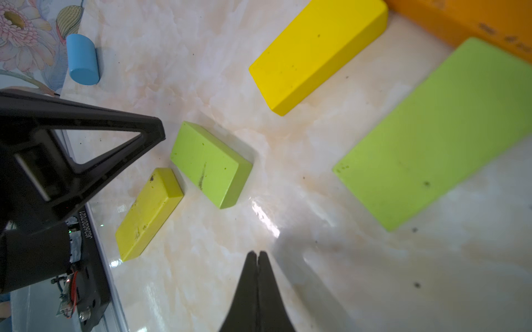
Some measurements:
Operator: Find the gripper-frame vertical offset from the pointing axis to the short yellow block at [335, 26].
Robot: The gripper's vertical error to the short yellow block at [335, 26], expressed in its own frame, is 10.1 centimetres up.
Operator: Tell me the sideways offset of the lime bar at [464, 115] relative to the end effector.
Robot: Around 6.6 centimetres to the right.
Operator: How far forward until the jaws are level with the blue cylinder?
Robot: Roughly 19.9 centimetres.
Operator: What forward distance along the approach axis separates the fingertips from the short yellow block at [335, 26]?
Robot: That'd be 3.7 centimetres.
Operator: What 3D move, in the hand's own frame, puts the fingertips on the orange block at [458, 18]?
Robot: 6.7 centimetres to the right, 10.0 centimetres up and 1.5 centimetres forward to reach the orange block at [458, 18].
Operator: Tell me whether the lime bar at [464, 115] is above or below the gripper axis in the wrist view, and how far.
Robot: Move 7.3 centimetres up.
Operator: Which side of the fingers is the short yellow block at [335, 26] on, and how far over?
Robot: Roughly 3.3 centimetres to the right for the short yellow block at [335, 26].
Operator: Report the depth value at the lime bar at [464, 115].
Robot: About 6.1 centimetres.
